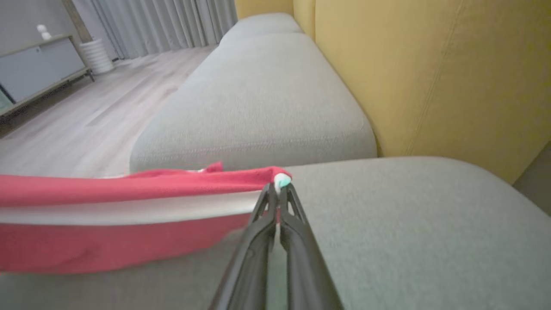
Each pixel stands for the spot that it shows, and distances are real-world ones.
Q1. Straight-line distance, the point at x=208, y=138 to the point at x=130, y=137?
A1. 105.3 cm

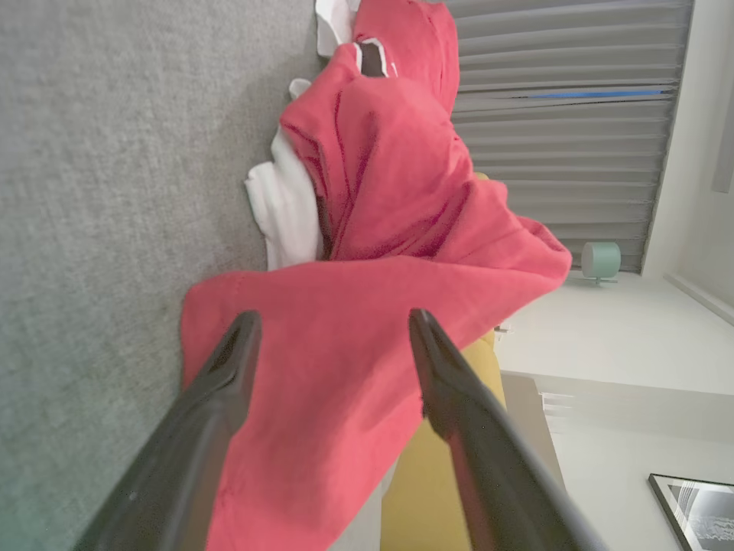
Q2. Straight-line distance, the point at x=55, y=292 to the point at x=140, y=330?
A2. 3.2 cm

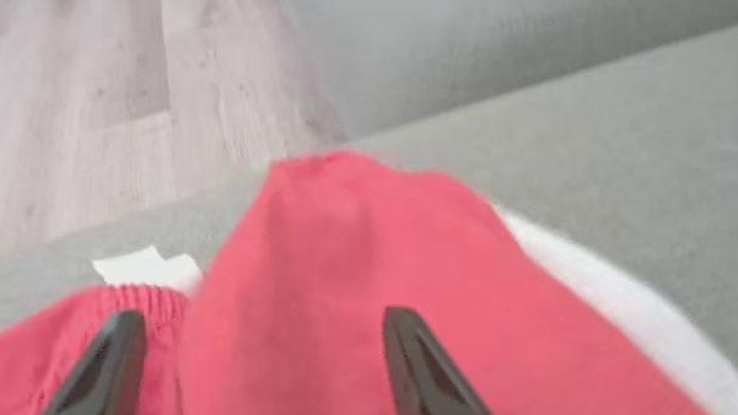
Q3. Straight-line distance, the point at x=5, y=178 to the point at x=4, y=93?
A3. 35.2 cm

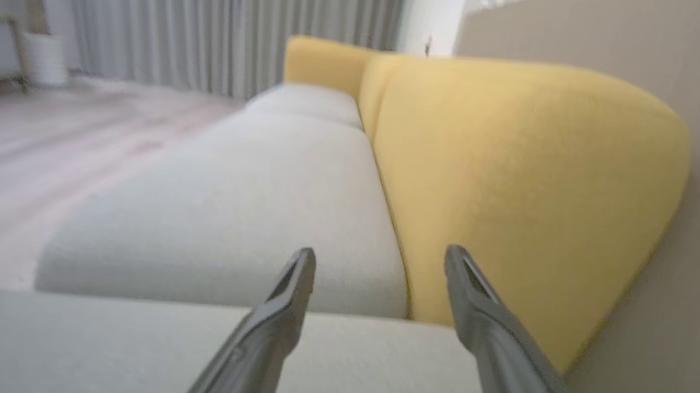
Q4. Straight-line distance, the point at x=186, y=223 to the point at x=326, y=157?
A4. 46.8 cm

